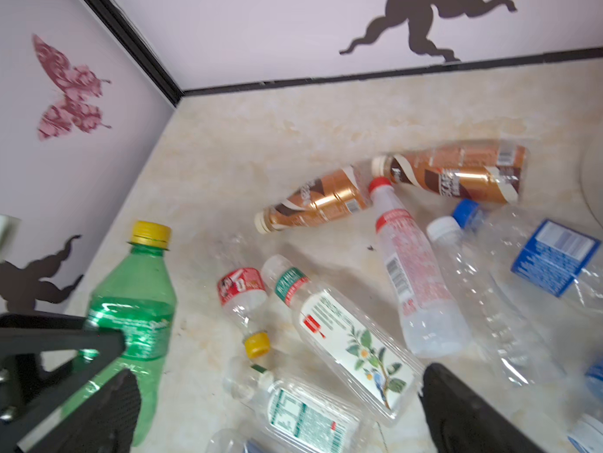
Facing the camera, which way do I nudge the red label at (243,278) so it gets nearer the green bottle at (132,300), my left or right?
right
If a reach ended at the red label at (243,278) instead of the green bottle at (132,300), which way must the arm go to fix it, right or left?
left
